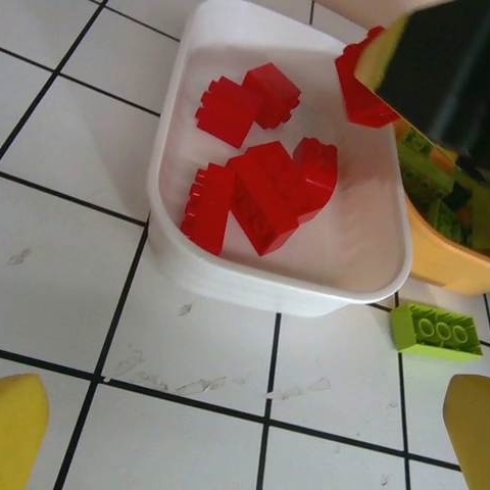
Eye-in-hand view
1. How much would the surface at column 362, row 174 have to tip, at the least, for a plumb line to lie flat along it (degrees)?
2
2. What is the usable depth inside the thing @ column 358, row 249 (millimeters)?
65
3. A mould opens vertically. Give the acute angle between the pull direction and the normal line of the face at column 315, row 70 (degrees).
82
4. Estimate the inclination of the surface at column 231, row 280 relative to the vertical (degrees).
12
